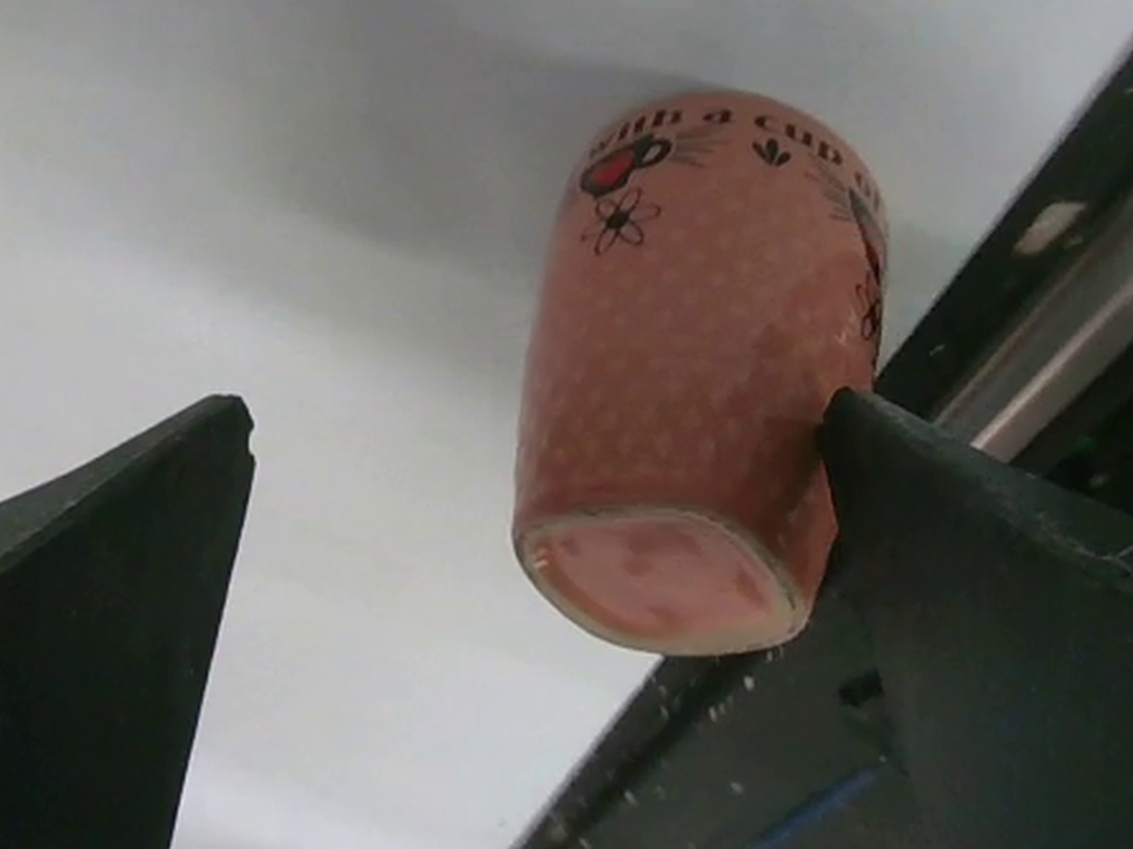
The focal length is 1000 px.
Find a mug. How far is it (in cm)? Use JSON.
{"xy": [712, 301], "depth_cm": 15.5}
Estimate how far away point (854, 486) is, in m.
0.137
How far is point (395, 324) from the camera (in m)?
0.264
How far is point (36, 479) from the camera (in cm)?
37.9
